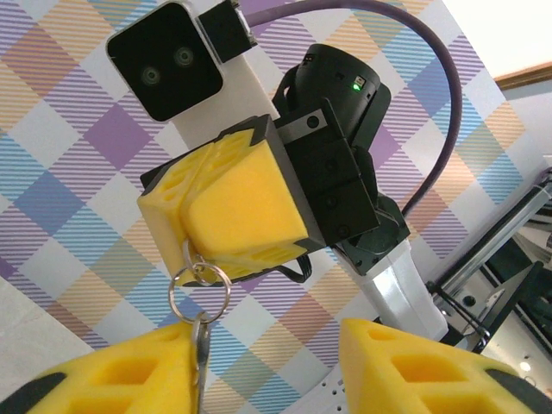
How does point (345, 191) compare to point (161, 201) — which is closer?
point (161, 201)

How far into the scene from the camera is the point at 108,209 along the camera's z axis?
0.635 metres

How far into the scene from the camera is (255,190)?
3.77 inches

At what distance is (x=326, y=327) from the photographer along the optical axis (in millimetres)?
743

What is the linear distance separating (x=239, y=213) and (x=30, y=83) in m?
0.677

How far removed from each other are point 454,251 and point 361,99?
65.4 centimetres

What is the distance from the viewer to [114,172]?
2.057ft

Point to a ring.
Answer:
(199,291)

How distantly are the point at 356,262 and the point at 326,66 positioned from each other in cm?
15.0

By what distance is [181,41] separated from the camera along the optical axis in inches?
5.68

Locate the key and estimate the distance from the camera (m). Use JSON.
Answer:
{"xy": [200, 346], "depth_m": 0.084}

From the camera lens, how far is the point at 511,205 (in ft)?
2.472

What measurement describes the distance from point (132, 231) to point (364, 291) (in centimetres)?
48.2

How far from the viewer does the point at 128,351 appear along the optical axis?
7.1cm

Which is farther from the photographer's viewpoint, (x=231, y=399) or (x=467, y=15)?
(x=467, y=15)

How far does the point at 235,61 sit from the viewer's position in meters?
0.155

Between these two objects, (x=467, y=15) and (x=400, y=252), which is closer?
(x=400, y=252)

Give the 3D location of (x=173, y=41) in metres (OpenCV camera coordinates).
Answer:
(-0.042, -0.071, 0.144)

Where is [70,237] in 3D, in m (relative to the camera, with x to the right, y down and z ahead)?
(-0.377, 0.055, 0.631)
